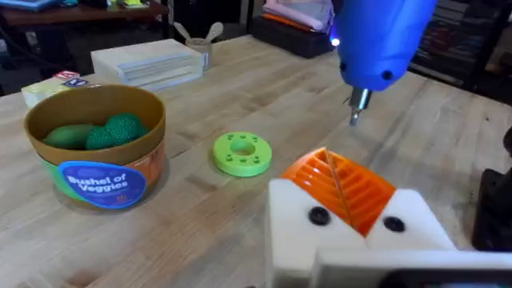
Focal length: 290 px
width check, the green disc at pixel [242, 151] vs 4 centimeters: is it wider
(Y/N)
Y
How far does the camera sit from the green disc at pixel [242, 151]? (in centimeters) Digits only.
44.7
